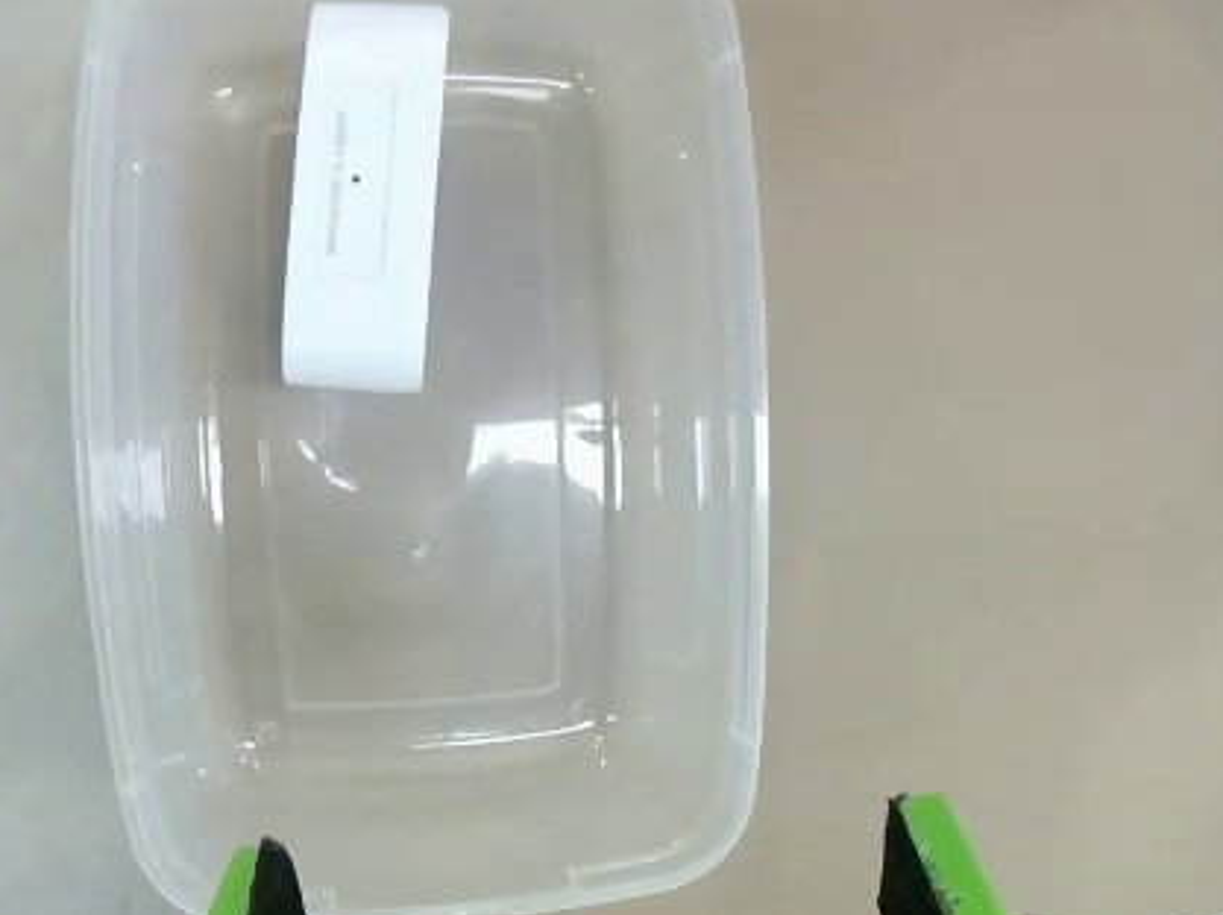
**Edge to edge, how wide is the clock at (365, 195)? Give it in m. Number only.**
0.046

**Checking: how far is the clock at (365, 195) from my camera right now? Give it in m. Number only.**
0.327

**Checking: how far is the tub at (728, 417) from my camera right now? Give it in m. Number only.**
0.338

